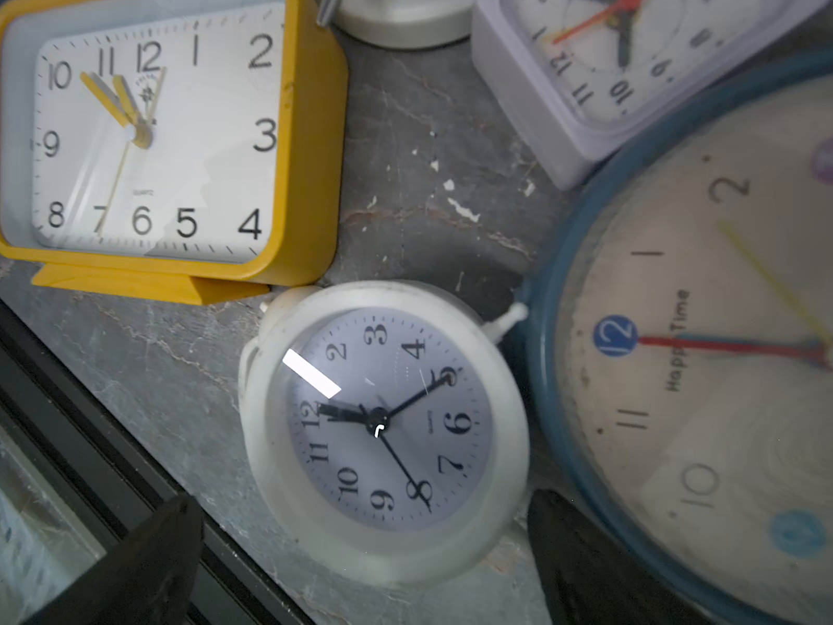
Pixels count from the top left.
1. How far forward is the blue-rimmed round clock at (x=700, y=326), measured from the fingertips along where the gripper points? Use a full sentence.
The forward distance from the fingertips along the approach axis to the blue-rimmed round clock at (x=700, y=326) is 0.014 metres.
2. Ignoring left-right and up-down, how far ahead of the fingers along the tool axis is the white alarm clock at (x=383, y=412)? Use a full sentence.
The gripper's remaining advance to be level with the white alarm clock at (x=383, y=412) is 0.024 metres.
3. Which way, and how far, should the hand shift sideways to be centered on the blue-rimmed round clock at (x=700, y=326)? Use a full sentence.
Compared with the fingertips, the blue-rimmed round clock at (x=700, y=326) sits off to the side by 0.083 metres to the right.
4. How far must the arm move sideways so the gripper is aligned with the white alarm clock at (x=383, y=412)? Use a full sentence.
The off-center distance of the white alarm clock at (x=383, y=412) from the gripper centerline is 0.005 metres to the right.
